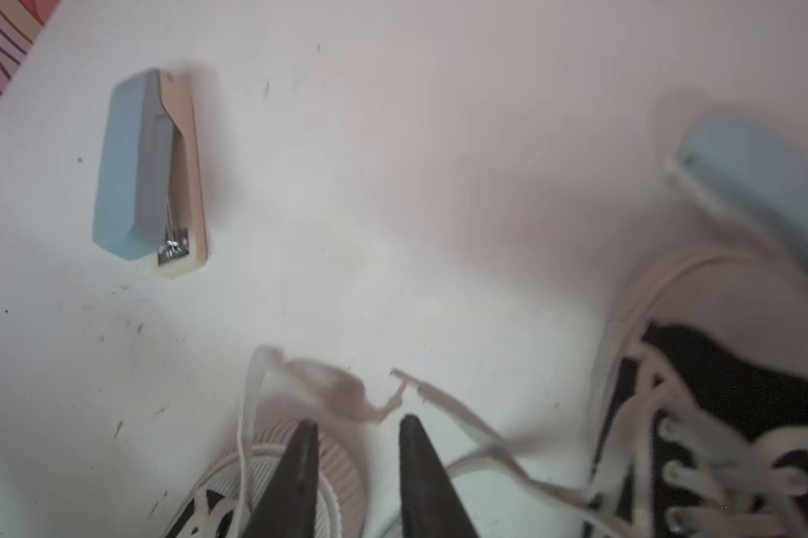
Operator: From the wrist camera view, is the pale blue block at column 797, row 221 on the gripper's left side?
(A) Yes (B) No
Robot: (B) No
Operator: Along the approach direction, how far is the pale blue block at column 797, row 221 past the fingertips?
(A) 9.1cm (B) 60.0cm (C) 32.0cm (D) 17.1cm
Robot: (A) 9.1cm
